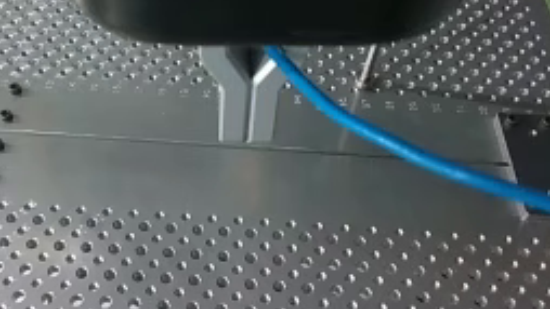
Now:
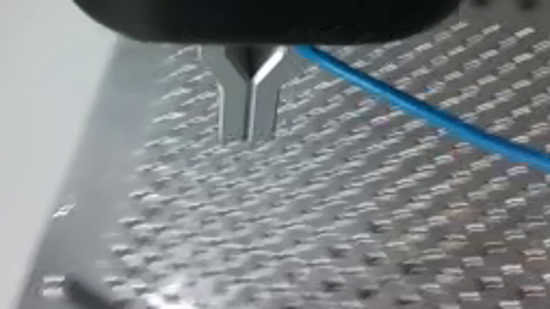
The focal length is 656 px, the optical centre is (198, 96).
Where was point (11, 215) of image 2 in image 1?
out of view
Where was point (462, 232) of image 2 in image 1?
out of view
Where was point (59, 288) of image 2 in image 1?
out of view
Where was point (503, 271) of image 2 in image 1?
out of view
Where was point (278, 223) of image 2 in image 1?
out of view
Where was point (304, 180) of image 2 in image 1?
out of view
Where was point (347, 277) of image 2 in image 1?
out of view
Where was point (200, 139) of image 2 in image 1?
out of view
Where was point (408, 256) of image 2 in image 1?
out of view
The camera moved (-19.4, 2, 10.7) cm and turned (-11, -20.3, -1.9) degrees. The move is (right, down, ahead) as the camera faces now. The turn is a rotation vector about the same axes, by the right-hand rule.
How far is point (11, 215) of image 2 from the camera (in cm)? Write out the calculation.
Same point in image 1: out of view, so can't triangulate
Depth ≈ 45.8 cm
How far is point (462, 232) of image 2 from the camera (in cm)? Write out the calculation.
Same point in image 1: out of view, so can't triangulate
Depth ≈ 37.5 cm
